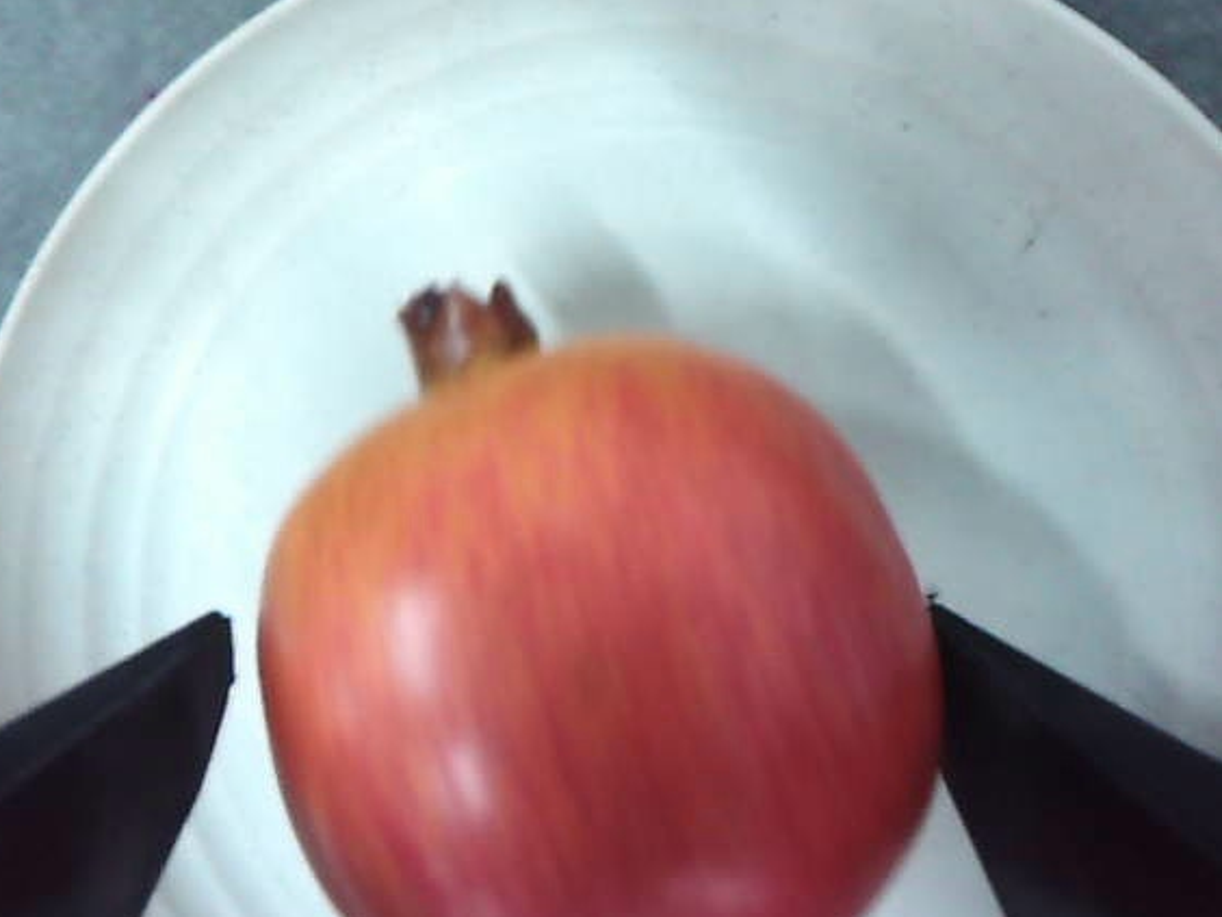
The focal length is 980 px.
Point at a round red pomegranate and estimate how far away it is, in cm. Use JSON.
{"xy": [596, 657], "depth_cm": 8.4}
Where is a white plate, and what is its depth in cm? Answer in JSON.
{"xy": [796, 137], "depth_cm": 15.4}
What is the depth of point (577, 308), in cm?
16.2
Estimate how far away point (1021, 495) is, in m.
0.148
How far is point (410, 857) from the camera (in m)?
0.084
